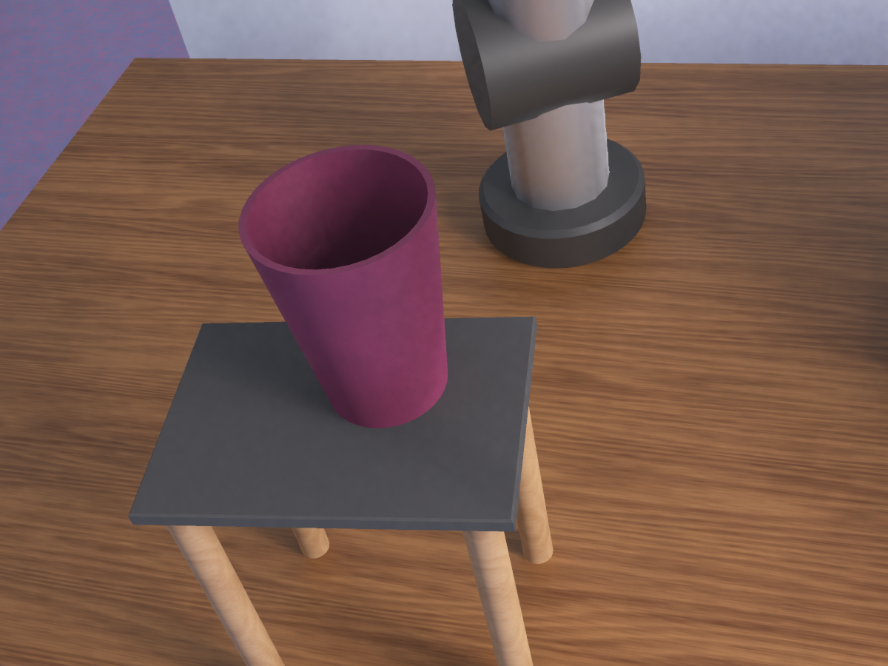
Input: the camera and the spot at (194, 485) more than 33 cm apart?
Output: Yes.
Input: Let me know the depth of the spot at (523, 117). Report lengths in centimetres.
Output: About 73.0 cm.
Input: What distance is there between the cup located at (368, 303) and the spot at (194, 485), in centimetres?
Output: About 12.3 cm.
